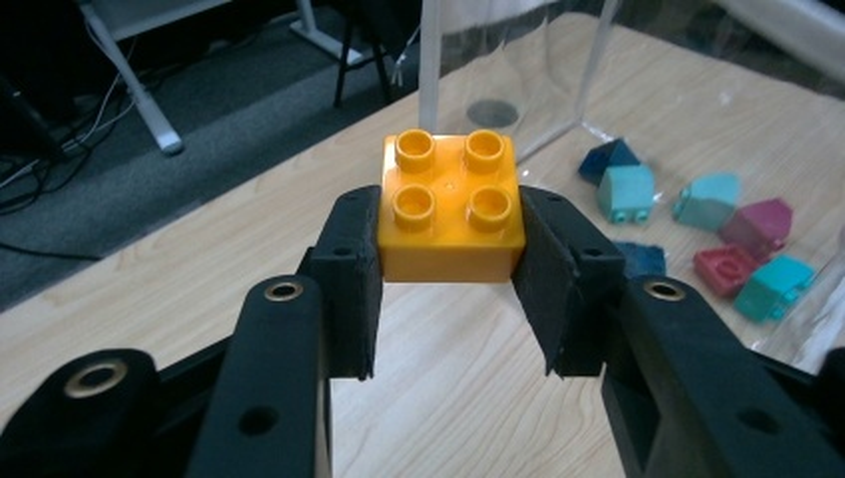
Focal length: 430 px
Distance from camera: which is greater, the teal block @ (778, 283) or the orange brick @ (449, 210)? The teal block
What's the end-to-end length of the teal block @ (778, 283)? Approx. 4.3 cm
